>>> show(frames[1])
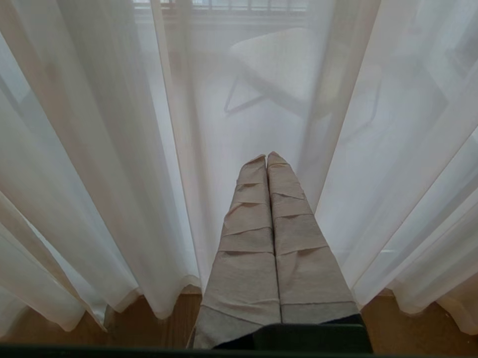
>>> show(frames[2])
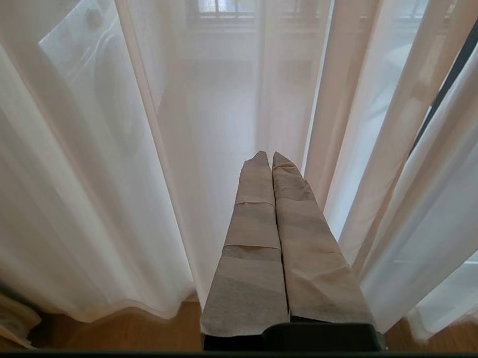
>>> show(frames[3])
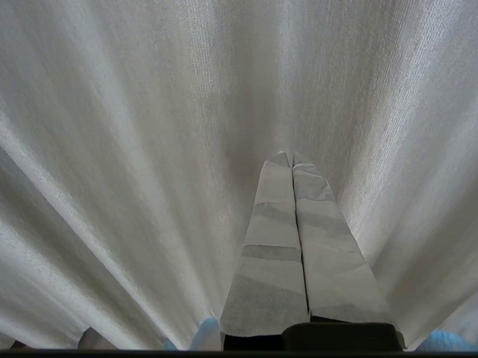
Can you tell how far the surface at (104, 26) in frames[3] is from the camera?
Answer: 267 mm
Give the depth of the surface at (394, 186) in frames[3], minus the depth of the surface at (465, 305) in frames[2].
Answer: -697 mm
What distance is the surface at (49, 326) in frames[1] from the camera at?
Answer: 1032 mm
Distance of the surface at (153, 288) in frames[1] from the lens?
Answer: 968 mm
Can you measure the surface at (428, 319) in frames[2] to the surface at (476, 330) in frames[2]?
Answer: 164 mm
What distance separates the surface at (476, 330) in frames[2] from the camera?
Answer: 1081 mm
